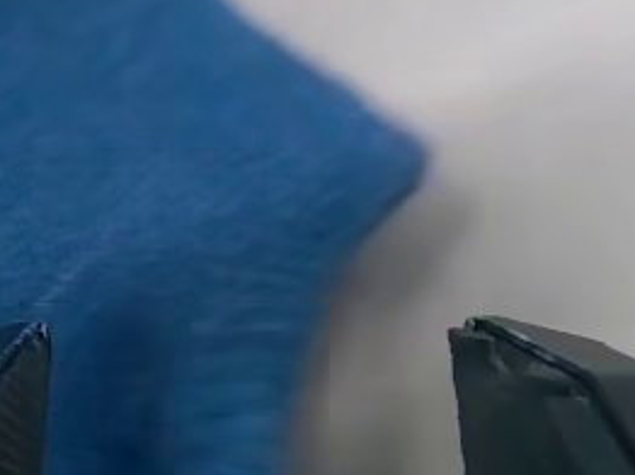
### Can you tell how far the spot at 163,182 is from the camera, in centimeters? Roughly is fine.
It's about 13 centimeters away.

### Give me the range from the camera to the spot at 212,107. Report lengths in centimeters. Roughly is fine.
Estimated at 15 centimeters.

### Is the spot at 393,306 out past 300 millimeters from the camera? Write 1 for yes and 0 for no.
0

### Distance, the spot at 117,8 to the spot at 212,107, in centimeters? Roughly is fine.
approx 3 centimeters

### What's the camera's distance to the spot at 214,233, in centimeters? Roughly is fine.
Roughly 13 centimeters.

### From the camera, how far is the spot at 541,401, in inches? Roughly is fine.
I'd say 3 inches.

